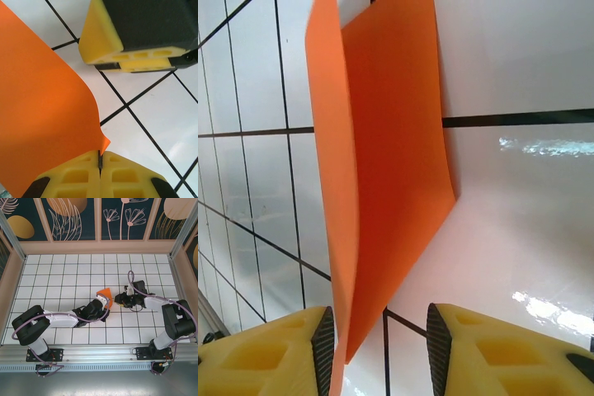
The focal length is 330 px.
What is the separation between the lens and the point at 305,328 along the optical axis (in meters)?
0.07

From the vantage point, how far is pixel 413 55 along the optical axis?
132 mm

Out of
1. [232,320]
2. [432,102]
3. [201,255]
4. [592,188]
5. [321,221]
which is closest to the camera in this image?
[592,188]

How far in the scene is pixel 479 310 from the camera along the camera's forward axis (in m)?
0.13

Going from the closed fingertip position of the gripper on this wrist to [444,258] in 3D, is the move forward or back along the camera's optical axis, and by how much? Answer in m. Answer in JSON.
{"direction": "forward", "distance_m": 0.050}

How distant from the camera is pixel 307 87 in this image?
20.1 cm

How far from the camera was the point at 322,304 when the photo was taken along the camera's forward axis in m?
0.24

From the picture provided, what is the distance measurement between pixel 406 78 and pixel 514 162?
56 millimetres

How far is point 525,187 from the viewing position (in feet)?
0.37

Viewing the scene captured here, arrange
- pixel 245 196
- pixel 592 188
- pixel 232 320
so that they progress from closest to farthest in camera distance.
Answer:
pixel 592 188
pixel 245 196
pixel 232 320

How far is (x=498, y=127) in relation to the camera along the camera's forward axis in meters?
0.12

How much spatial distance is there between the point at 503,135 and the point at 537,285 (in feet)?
0.17

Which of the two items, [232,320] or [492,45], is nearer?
[492,45]

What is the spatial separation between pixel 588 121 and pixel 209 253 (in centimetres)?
54.2

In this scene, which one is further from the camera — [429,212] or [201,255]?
[201,255]

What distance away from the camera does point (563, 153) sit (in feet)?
0.33

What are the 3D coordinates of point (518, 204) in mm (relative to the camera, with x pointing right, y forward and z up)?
(42, 115, -2)

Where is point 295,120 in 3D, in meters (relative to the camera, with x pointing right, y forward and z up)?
(-0.069, 0.219, 0.053)

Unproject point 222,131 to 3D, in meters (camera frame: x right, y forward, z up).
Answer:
(-0.190, 0.344, 0.073)

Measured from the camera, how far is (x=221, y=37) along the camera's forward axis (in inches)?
11.80

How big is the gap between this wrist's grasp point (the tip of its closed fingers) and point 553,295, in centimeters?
5.9

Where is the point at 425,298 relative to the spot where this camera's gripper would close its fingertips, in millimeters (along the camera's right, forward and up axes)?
(19, 63, -13)

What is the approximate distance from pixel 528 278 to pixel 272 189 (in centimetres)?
21.8

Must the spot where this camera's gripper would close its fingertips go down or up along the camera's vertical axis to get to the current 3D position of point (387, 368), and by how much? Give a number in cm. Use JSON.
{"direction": "down", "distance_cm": 6.4}

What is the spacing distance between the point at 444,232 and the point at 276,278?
21.4 centimetres

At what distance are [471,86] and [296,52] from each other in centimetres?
13.4

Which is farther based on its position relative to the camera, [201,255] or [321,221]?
[201,255]
